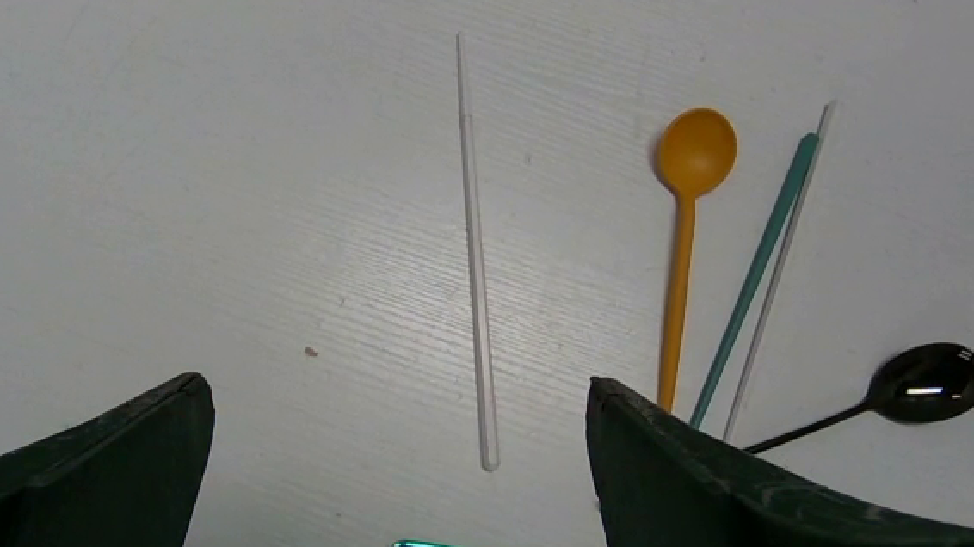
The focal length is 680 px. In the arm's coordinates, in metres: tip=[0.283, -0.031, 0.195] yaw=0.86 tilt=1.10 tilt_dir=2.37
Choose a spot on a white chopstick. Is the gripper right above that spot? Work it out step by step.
White chopstick: at (475, 274)
Going straight down, the gripper lands at: (368, 427)
Error right in the image ≈ 0.053 m
Error up in the image ≈ 0.077 m
Image right, in the arm's axes = (cos(yaw), sin(yaw)) = (cos(0.86), sin(0.86)) = (0.652, 0.758)
Image up, in the arm's axes = (-sin(yaw), cos(yaw)) = (-0.758, 0.652)
Move = error right × image right + error up × image up = 0.053 × (0.652, 0.758) + 0.077 × (-0.758, 0.652) = (-0.024, 0.090) m
New position = tip + move = (0.283, -0.031) + (-0.024, 0.090) = (0.259, 0.059) m
Length of the move = √((-0.024)² + 0.090²) = 0.093 m
Lined up (within 0.02 m)? 0.093 ≥ 0.02, so no
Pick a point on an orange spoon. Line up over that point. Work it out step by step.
Orange spoon: at (685, 222)
Going straight down, the gripper lands at: (368, 427)
Error right in the image ≈ 0.165 m
Error up in the image ≈ 0.107 m
Image right, in the arm's axes = (cos(yaw), sin(yaw)) = (cos(0.86), sin(0.86)) = (0.652, 0.758)
Image up, in the arm's axes = (-sin(yaw), cos(yaw)) = (-0.758, 0.652)
Move = error right × image right + error up × image up = 0.165 × (0.652, 0.758) + 0.107 × (-0.758, 0.652) = (0.026, 0.195) m
New position = tip + move = (0.283, -0.031) + (0.026, 0.195) = (0.309, 0.164) m
Length of the move = √(0.026² + 0.195²) = 0.197 m
Lined up before moving (within 0.02 m)? 0.197 ≥ 0.02, so no
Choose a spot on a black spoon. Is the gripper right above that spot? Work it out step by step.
Black spoon: at (916, 382)
Going straight down, the gripper lands at: (368, 427)
Error right in the image ≈ 0.276 m
Error up in the image ≈ 0.023 m
Image right, in the arm's axes = (cos(yaw), sin(yaw)) = (cos(0.86), sin(0.86)) = (0.652, 0.758)
Image up, in the arm's axes = (-sin(yaw), cos(yaw)) = (-0.758, 0.652)
Move = error right × image right + error up × image up = 0.276 × (0.652, 0.758) + 0.023 × (-0.758, 0.652) = (0.163, 0.224) m
New position = tip + move = (0.283, -0.031) + (0.163, 0.224) = (0.446, 0.193) m
Length of the move = √(0.163² + 0.224²) = 0.277 m
Lined up (within 0.02 m)? 0.277 ≥ 0.02, so no
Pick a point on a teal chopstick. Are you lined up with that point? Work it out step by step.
Teal chopstick: at (758, 277)
Going straight down, the gripper lands at: (368, 427)
Error right in the image ≈ 0.203 m
Error up in the image ≈ 0.078 m
Image right, in the arm's axes = (cos(yaw), sin(yaw)) = (cos(0.86), sin(0.86)) = (0.652, 0.758)
Image up, in the arm's axes = (-sin(yaw), cos(yaw)) = (-0.758, 0.652)
Move = error right × image right + error up × image up = 0.203 × (0.652, 0.758) + 0.078 × (-0.758, 0.652) = (0.073, 0.205) m
New position = tip + move = (0.283, -0.031) + (0.073, 0.205) = (0.356, 0.174) m
Length of the move = √(0.073² + 0.205²) = 0.218 m
Lined up (within 0.02 m)? 0.218 ≥ 0.02, so no
